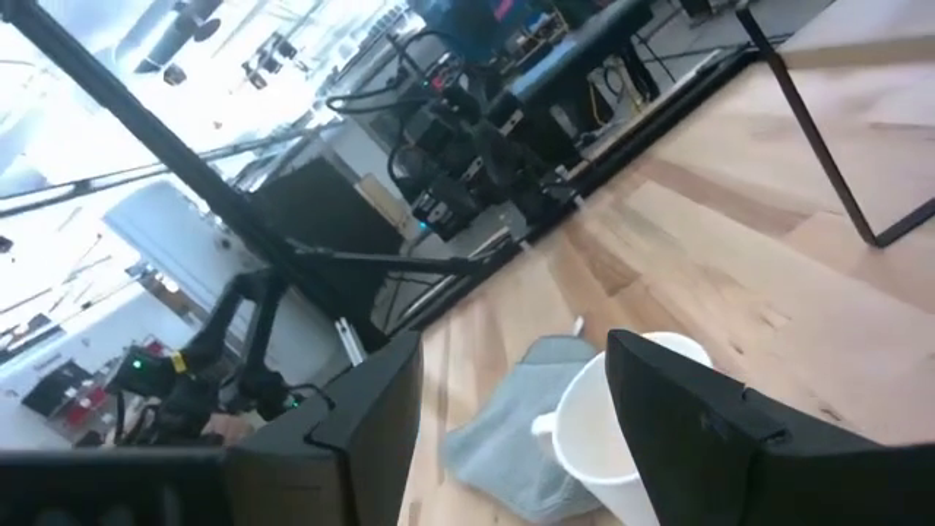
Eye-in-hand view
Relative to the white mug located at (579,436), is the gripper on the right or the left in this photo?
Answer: Left.
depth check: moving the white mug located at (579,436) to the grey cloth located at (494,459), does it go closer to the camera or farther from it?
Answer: Farther.
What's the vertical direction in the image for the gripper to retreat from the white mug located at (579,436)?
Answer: Up.
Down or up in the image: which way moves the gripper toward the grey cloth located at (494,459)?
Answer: Down.
